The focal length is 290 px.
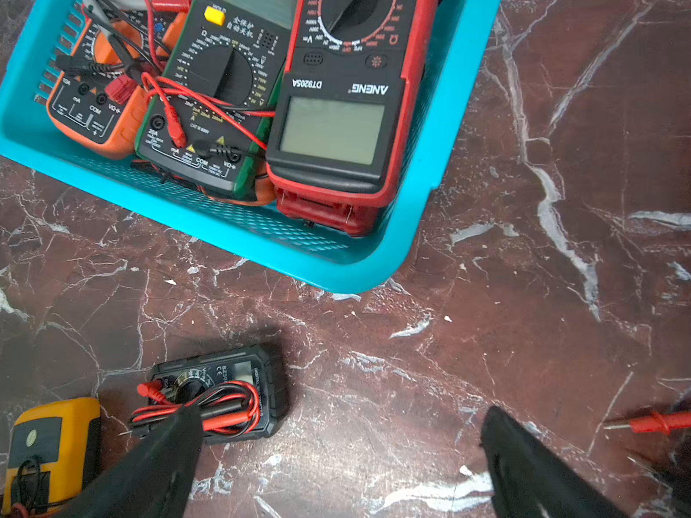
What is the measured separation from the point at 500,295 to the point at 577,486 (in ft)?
0.579

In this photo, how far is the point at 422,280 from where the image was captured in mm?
240

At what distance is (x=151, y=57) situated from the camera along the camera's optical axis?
0.220 m

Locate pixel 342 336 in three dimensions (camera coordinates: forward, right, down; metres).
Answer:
(0.248, -0.004, 0.061)

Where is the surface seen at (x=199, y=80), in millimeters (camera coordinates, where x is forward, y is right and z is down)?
(197, -102, -115)

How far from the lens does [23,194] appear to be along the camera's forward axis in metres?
0.358

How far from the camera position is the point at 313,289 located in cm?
25.9

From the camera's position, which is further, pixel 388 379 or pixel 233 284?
pixel 233 284

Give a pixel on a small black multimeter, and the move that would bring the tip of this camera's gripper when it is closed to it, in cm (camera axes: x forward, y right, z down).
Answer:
(217, 394), offset (12.9, -9.8, 4.9)

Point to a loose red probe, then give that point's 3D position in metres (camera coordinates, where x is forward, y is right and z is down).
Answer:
(682, 420), at (0.186, 0.206, 0.092)

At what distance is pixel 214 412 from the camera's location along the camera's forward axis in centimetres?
21.8

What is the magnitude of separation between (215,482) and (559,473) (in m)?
0.283

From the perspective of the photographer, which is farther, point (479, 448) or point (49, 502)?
point (49, 502)

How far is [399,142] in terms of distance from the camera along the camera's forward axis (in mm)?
169

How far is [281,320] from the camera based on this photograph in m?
0.261

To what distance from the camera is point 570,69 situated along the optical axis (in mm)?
238

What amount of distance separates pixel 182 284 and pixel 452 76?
28.2cm

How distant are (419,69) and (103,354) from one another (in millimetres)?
379
